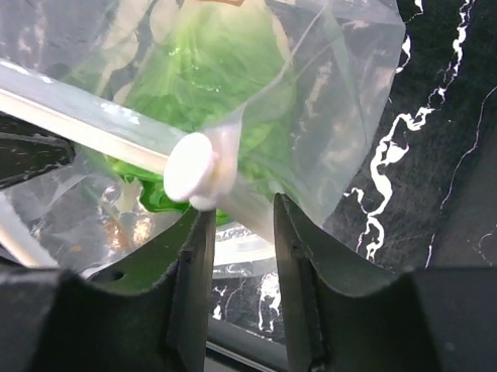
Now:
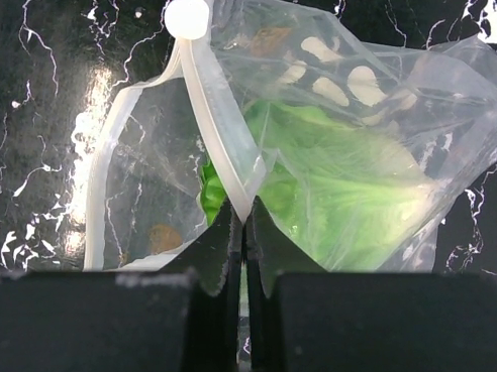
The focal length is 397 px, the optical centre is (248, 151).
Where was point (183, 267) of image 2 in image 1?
on the gripper
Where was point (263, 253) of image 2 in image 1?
on the gripper
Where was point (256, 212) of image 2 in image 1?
on the gripper
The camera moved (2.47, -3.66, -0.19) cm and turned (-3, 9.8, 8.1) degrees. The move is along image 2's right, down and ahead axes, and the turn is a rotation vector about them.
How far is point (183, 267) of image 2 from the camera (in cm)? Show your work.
Same point in image 1: it moves with the camera, so can't triangulate
Depth ≈ 8.1 cm
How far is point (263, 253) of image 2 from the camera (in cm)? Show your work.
Same point in image 1: it moves with the camera, so can't triangulate
Depth ≈ 8.8 cm
